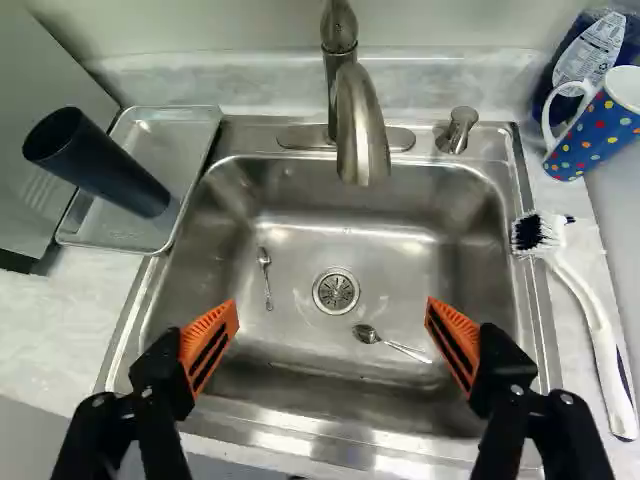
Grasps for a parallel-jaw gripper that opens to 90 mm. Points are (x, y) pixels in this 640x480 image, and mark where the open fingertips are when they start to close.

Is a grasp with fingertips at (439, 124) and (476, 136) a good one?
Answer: Yes

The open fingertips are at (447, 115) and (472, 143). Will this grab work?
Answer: Yes

